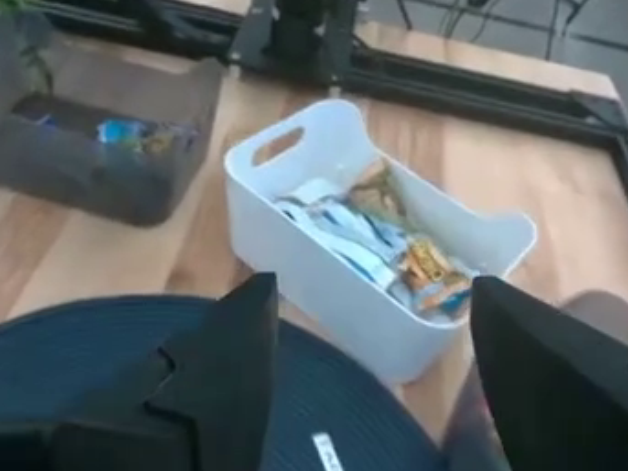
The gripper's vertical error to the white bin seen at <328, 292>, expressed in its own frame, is 14 centimeters down.
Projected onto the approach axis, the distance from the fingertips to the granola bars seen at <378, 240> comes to 30 centimeters.
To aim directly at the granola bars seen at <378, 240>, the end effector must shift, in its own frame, down.
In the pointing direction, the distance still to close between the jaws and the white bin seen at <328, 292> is 25 centimeters.
